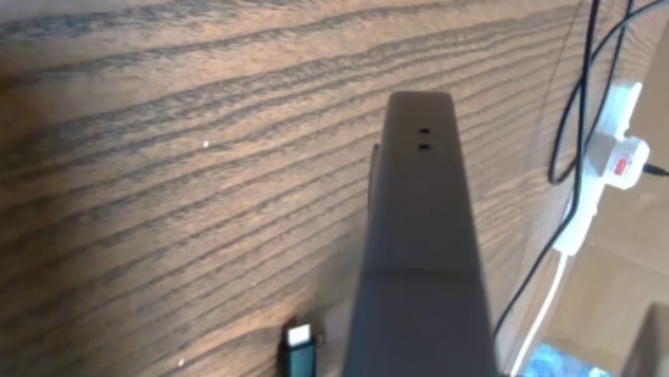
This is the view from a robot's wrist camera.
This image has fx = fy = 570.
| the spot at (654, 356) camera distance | 163 mm. |
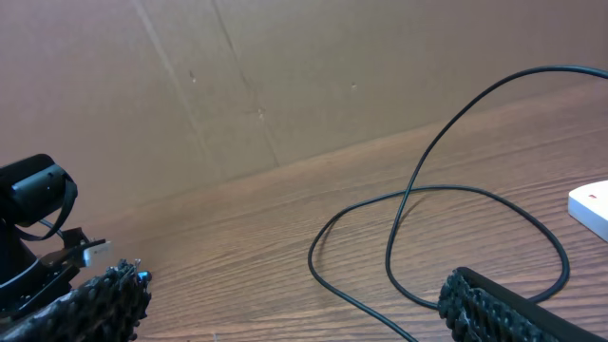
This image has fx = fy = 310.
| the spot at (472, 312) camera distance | 84 mm. |
